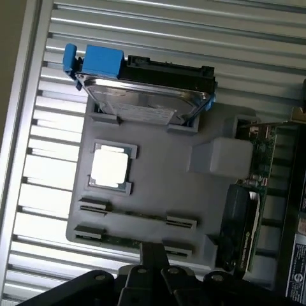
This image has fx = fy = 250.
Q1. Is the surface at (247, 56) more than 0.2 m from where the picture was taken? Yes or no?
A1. Yes

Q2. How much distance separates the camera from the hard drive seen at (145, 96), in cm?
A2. Around 18.9 cm.

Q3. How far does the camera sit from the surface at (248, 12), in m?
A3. Depth: 0.345 m.

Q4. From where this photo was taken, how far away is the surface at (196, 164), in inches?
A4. 10.9 in or so.

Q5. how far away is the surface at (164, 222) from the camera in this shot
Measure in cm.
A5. The surface at (164, 222) sits about 31.2 cm away.

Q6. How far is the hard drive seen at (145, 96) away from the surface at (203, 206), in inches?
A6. Looks like 7.4 in.

